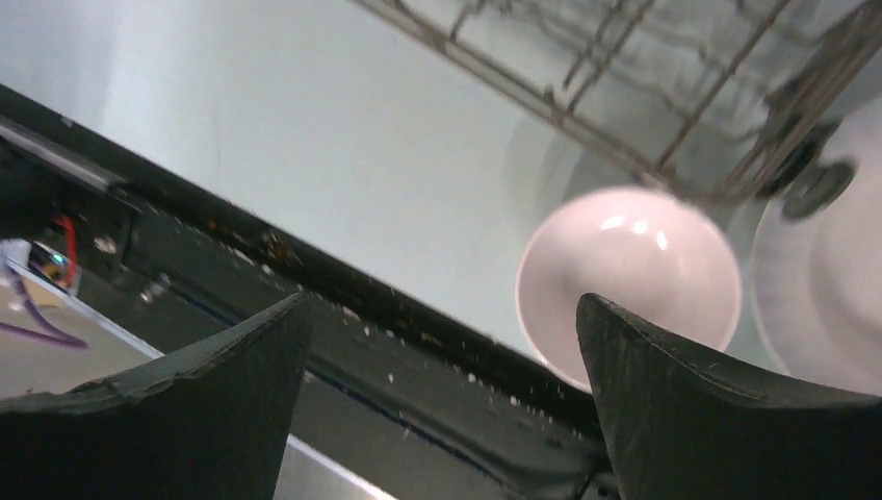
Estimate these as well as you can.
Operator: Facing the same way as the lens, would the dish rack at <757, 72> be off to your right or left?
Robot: right
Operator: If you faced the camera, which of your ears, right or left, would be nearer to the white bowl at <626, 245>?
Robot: left
